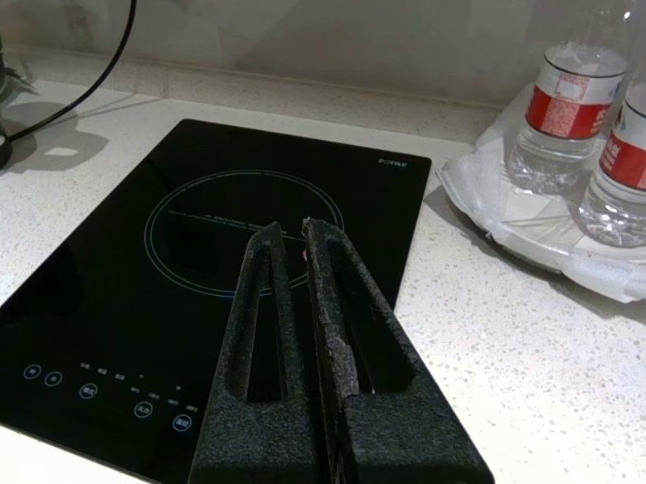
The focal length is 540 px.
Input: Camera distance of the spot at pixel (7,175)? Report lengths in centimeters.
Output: 58.1
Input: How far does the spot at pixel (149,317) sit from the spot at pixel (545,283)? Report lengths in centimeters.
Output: 33.8
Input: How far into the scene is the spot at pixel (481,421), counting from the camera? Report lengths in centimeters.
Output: 37.6
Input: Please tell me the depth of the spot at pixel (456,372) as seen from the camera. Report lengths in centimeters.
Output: 40.6
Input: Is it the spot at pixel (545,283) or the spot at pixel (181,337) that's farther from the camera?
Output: spot at pixel (545,283)
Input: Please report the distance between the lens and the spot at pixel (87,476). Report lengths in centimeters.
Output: 32.7
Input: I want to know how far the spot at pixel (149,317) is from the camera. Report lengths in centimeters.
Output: 42.4
